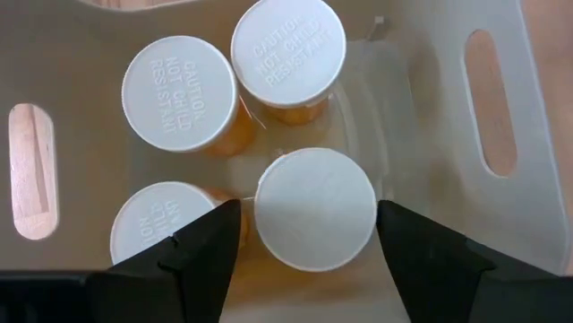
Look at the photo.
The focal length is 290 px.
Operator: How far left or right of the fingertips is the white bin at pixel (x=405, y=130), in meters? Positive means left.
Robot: -0.057
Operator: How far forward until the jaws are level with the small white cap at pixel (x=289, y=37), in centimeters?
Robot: 1.8
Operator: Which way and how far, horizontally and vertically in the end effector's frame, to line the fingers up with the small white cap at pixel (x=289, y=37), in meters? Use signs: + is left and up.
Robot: (0.010, 0.063)
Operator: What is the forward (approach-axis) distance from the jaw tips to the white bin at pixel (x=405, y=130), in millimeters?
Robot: 67
